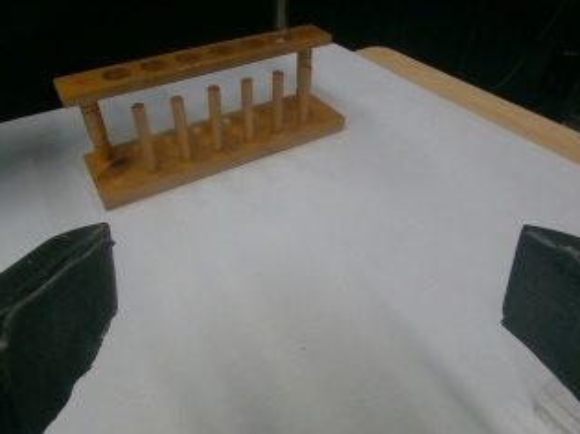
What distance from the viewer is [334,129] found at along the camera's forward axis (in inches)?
15.77

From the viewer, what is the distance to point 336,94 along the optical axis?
46.9 centimetres

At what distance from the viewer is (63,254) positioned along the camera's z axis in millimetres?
72

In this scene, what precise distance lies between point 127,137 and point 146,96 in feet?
0.280

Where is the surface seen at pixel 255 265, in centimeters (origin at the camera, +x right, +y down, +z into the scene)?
(-2.5, 3.4, 27.5)

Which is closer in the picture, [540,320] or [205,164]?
[540,320]

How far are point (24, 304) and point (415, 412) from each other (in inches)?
7.91

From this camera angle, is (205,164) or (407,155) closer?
(205,164)

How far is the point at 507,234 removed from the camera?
1.003 feet

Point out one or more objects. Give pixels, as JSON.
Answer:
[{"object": "wooden rack", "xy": [201, 116]}]

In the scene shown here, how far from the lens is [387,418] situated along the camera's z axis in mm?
204

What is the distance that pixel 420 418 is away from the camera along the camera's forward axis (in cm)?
20.5

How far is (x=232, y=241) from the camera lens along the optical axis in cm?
29.1

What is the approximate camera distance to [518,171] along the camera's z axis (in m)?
0.365

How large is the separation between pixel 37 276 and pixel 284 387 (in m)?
0.174

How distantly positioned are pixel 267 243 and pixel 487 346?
0.497ft

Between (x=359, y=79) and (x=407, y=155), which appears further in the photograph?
(x=359, y=79)

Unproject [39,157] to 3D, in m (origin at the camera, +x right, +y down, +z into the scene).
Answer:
(-0.237, -0.057, 0.365)
